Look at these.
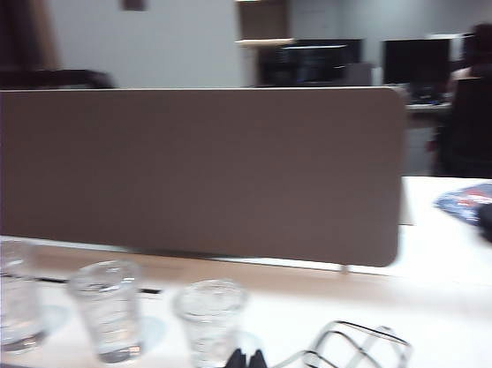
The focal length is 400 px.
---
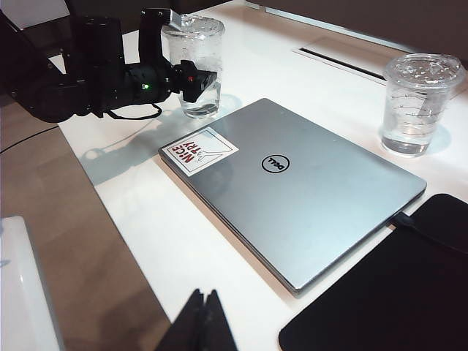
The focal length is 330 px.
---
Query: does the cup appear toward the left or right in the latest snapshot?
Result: Right.
